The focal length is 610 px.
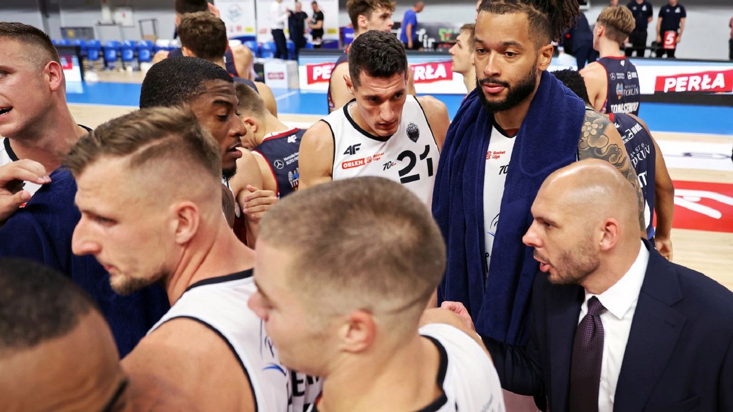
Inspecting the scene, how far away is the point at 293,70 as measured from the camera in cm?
1502

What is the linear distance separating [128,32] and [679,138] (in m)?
19.4

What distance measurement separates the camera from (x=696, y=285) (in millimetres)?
1967

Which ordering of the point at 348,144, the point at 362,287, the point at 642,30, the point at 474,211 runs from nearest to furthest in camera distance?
the point at 362,287 → the point at 474,211 → the point at 348,144 → the point at 642,30

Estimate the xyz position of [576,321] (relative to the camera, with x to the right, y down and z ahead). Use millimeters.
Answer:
(722, 397, 2107)

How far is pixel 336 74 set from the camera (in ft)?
16.8

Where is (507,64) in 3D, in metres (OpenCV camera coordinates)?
(0.58, -0.58, 2.51)

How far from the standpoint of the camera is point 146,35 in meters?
22.0

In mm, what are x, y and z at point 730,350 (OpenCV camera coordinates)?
(1098, 434, 1846)

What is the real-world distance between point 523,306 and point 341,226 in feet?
5.33

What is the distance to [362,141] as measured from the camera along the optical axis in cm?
342

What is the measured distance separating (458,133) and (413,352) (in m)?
1.82

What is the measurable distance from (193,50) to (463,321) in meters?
3.52

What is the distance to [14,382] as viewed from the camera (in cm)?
85

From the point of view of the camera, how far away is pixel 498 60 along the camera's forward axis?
2.51 meters

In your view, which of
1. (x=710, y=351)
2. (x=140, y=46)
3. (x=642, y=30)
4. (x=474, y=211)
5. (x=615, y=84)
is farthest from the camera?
(x=140, y=46)

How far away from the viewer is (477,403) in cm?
128

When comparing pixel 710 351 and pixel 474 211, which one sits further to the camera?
pixel 474 211

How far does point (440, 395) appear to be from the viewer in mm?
1213

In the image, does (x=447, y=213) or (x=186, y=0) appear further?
(x=186, y=0)

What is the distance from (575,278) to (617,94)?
13.7 ft

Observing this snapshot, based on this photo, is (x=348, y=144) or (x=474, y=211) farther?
(x=348, y=144)

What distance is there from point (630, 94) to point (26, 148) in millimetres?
5159
